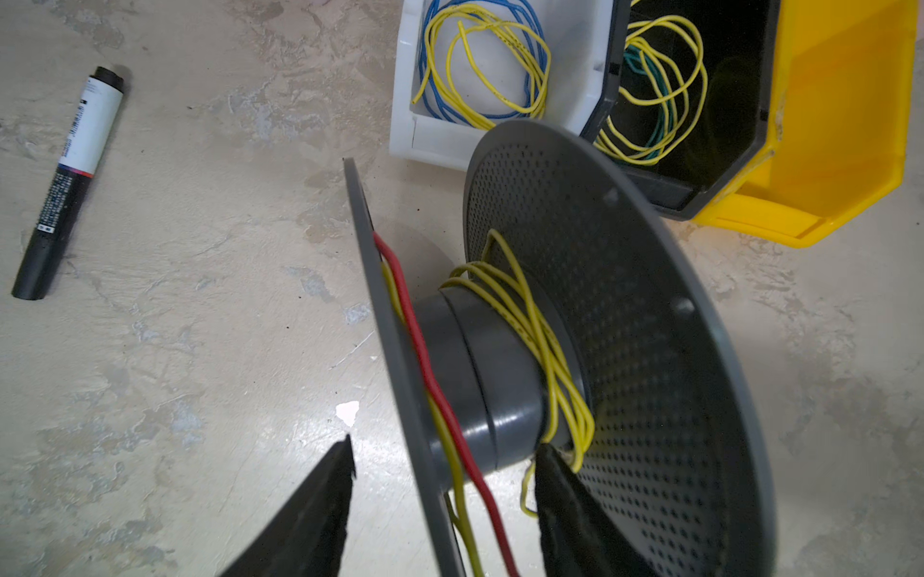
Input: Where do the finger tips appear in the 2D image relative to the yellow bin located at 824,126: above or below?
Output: below
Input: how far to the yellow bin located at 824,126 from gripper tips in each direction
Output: 32.8 centimetres to the right, 7.3 centimetres up and 23.4 centimetres forward
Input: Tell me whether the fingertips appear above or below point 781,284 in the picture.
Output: below
